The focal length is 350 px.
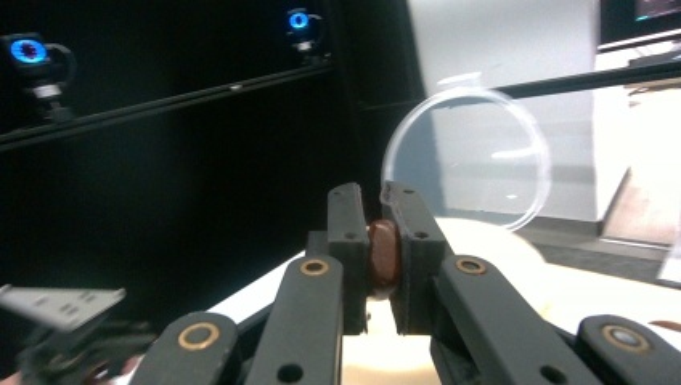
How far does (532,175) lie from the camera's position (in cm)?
26.7

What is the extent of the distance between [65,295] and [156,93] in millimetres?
925

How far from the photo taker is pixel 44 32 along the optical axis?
0.913 m

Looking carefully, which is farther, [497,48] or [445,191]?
[497,48]

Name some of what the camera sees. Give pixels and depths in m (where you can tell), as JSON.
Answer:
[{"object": "spoon handle", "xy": [383, 255], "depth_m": 0.086}, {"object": "clear lid", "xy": [468, 156]}]

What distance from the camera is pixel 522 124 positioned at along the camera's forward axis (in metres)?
0.274

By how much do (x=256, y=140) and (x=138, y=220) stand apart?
494 millimetres

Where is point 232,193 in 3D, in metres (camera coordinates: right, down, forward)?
(-0.402, 0.005, 1.304)

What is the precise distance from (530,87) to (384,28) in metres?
0.682

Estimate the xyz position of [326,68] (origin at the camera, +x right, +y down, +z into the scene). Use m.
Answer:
(-0.057, -0.541, 1.520)

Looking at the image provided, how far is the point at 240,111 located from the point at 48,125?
0.560 m

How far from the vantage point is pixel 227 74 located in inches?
49.06

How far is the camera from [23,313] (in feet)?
0.994

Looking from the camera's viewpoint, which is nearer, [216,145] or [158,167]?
[158,167]

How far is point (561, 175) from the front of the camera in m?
1.652

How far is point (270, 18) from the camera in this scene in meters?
1.342

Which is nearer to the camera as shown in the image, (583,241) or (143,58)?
(143,58)

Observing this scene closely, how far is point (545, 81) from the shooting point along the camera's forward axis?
1.048m
